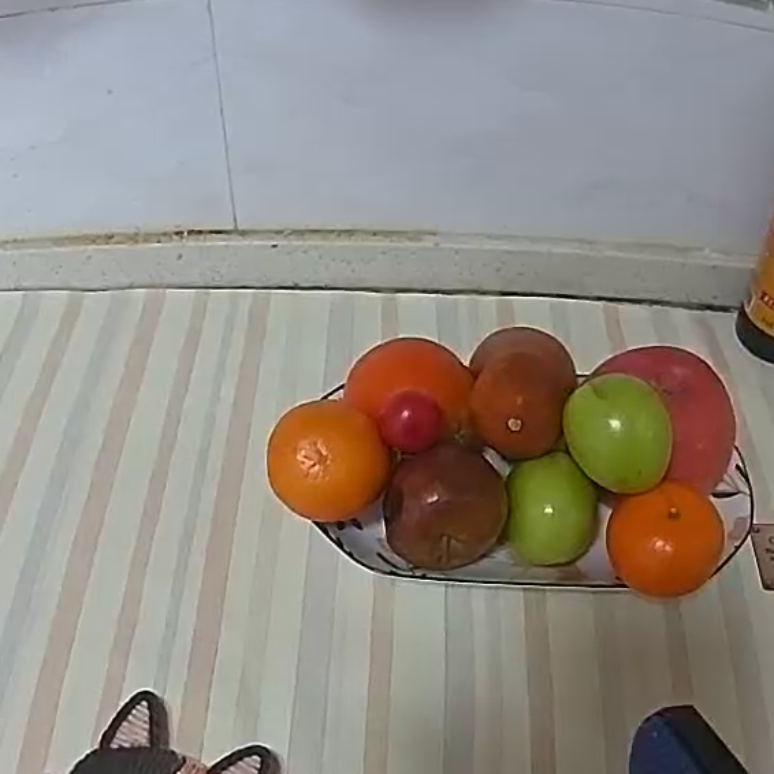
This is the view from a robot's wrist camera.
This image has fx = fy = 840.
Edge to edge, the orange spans 6.1 centimetres.
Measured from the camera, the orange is 42.2 centimetres away.
